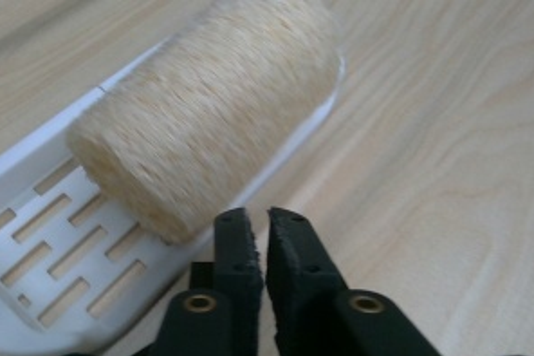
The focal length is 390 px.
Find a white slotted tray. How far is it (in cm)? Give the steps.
Location: (26, 221)
Opposite edges: (18, 144), (140, 314)
Size in pixels = sqrt((140 - 18)**2 + (314 - 144)**2) = 209 px
Physical size ~ 6.8 cm
Distance = focal length * physical size / size in pixels = 390 * 6.8 / 209 = 12.7 cm
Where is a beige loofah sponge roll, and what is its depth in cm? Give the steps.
Location: (183, 132)
Opposite edges: (167, 44), (265, 160)
Size in pixels = sqrt((265 - 167)**2 + (160 - 44)**2) = 152 px
Physical size ~ 4.4 cm
Distance = focal length * physical size / size in pixels = 390 * 4.4 / 152 = 11.3 cm
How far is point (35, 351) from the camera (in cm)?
10.0
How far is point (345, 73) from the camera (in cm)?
17.3
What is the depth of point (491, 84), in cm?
17.7
